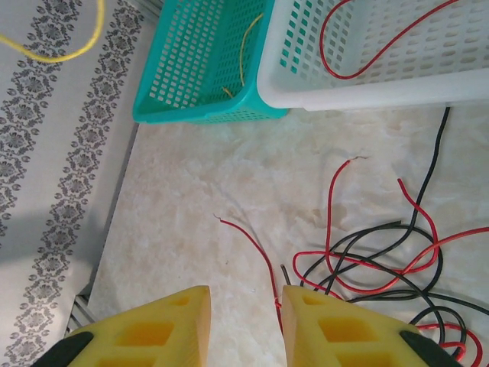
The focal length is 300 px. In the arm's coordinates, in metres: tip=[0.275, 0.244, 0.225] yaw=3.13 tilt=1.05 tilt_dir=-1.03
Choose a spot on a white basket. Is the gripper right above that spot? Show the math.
White basket: pixel (437, 64)
Going straight down, the gripper lands at: (424, 301)
Error right in the image ~ 0.055 m
Error up in the image ~ 0.202 m
Image right, in the arm's axes = (cos(yaw), sin(yaw)) = (cos(3.13), sin(3.13)) = (-1.000, 0.012)
Image up, in the arm's axes = (-sin(yaw), cos(yaw)) = (-0.012, -1.000)
Move = error right * image right + error up * image up = 0.055 * (-1.000, 0.012) + 0.202 * (-0.012, -1.000) = (-0.057, -0.201) m
New position = tip + move = (0.275, 0.244) + (-0.057, -0.201) = (0.218, 0.043) m
Length of the move = sqrt((-0.057)**2 + (-0.201)**2) = 0.209 m
Lined up (within 0.02 m)? 0.209 >= 0.02, so no
